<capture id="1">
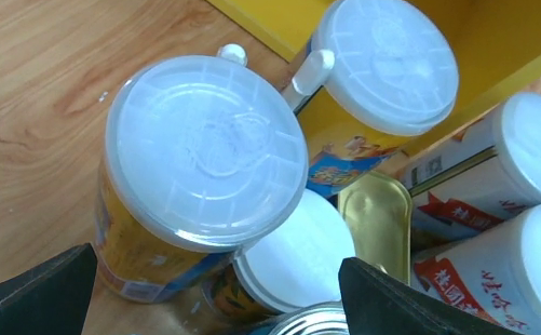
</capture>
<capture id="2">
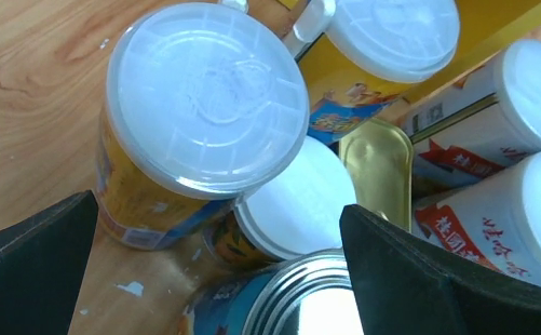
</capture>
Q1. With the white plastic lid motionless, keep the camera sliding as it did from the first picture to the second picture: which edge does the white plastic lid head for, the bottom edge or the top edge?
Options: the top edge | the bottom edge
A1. the top edge

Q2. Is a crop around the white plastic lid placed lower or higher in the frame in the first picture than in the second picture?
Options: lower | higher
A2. lower

